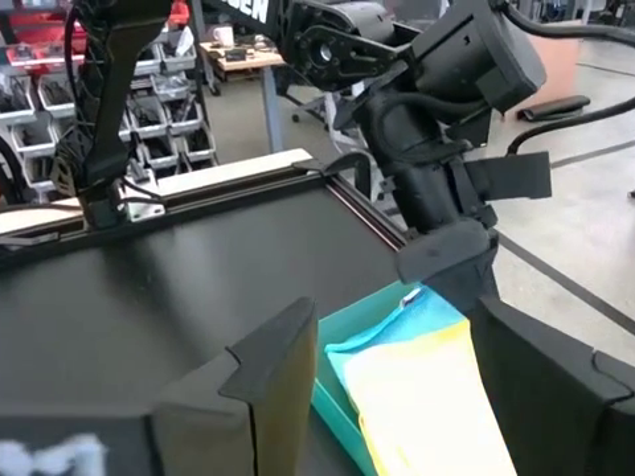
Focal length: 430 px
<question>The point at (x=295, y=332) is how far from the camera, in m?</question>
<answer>0.08 metres</answer>
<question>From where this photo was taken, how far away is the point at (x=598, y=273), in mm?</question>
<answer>1752 millimetres</answer>
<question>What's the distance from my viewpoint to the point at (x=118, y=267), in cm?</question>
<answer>59 centimetres</answer>
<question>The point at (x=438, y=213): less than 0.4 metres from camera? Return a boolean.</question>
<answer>True</answer>
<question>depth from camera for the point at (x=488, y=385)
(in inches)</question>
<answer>4 inches</answer>
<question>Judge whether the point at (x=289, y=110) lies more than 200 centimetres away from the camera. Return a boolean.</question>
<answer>True</answer>
